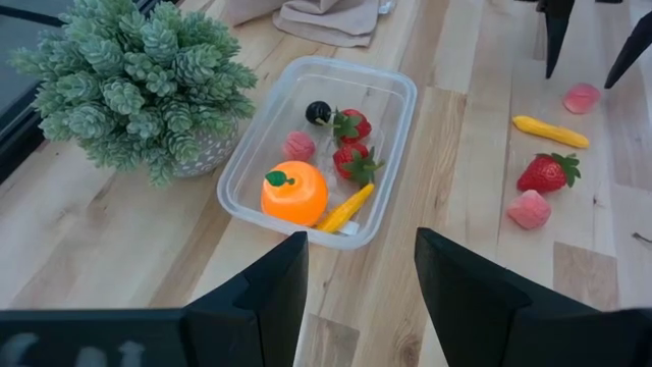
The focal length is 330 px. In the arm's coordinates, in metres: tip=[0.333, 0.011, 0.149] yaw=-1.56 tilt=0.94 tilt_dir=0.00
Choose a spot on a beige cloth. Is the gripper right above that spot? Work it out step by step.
Beige cloth: pixel (333, 21)
Where the gripper would land: (342, 333)
Error right in the picture ≈ -0.003 m
Error up in the picture ≈ 0.344 m
Picture right, in the arm's axes = (cos(yaw), sin(yaw)) = (cos(-1.56), sin(-1.56)) = (0.011, -1.000)
Picture up, in the arm's axes = (-sin(yaw), cos(yaw)) = (1.000, 0.011)
Move = error right * picture right + error up * picture up = -0.003 * (0.011, -1.000) + 0.344 * (1.000, 0.011) = (0.344, 0.007) m
Target = tip + move = (0.333, 0.011) + (0.344, 0.007) = (0.677, 0.018) m
Distance to move = sqrt(0.344^2 + 0.007^2) = 0.344 m
Lined up (within 0.02 m)? 0.344 >= 0.02, so no
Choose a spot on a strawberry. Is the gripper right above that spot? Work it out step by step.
Strawberry: pixel (551, 172)
Where the gripper would land: (342, 333)
Error right in the picture ≈ 0.174 m
Error up in the picture ≈ 0.115 m
Picture right, in the arm's axes = (cos(yaw), sin(yaw)) = (cos(-1.56), sin(-1.56)) = (0.011, -1.000)
Picture up, in the arm's axes = (-sin(yaw), cos(yaw)) = (1.000, 0.011)
Move = error right * picture right + error up * picture up = 0.174 * (0.011, -1.000) + 0.115 * (1.000, 0.011) = (0.117, -0.173) m
Target = tip + move = (0.333, 0.011) + (0.117, -0.173) = (0.450, -0.162) m
Distance to move = sqrt(0.117^2 + (-0.173)^2) = 0.209 m
Lined up (within 0.02 m)? 0.209 >= 0.02, so no
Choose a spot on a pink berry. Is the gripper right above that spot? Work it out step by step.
Pink berry: pixel (528, 210)
Where the gripper would land: (342, 333)
Error right in the picture ≈ 0.148 m
Error up in the picture ≈ 0.084 m
Picture right, in the arm's axes = (cos(yaw), sin(yaw)) = (cos(-1.56), sin(-1.56)) = (0.011, -1.000)
Picture up, in the arm's axes = (-sin(yaw), cos(yaw)) = (1.000, 0.011)
Move = error right * picture right + error up * picture up = 0.148 * (0.011, -1.000) + 0.084 * (1.000, 0.011) = (0.086, -0.147) m
Target = tip + move = (0.333, 0.011) + (0.086, -0.147) = (0.419, -0.136) m
Distance to move = sqrt(0.086^2 + (-0.147)^2) = 0.170 m
Lined up (within 0.02 m)? 0.170 >= 0.02, so no
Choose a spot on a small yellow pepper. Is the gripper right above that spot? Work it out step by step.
Small yellow pepper: pixel (347, 209)
Where the gripper would land: (342, 333)
Error right in the picture ≈ 0.006 m
Error up in the picture ≈ 0.094 m
Picture right, in the arm's axes = (cos(yaw), sin(yaw)) = (cos(-1.56), sin(-1.56)) = (0.011, -1.000)
Picture up, in the arm's axes = (-sin(yaw), cos(yaw)) = (1.000, 0.011)
Move = error right * picture right + error up * picture up = 0.006 * (0.011, -1.000) + 0.094 * (1.000, 0.011) = (0.094, -0.005) m
Target = tip + move = (0.333, 0.011) + (0.094, -0.005) = (0.427, 0.006) m
Distance to move = sqrt(0.094^2 + (-0.005)^2) = 0.094 m
Lined up (within 0.02 m)? 0.094 >= 0.02, so no
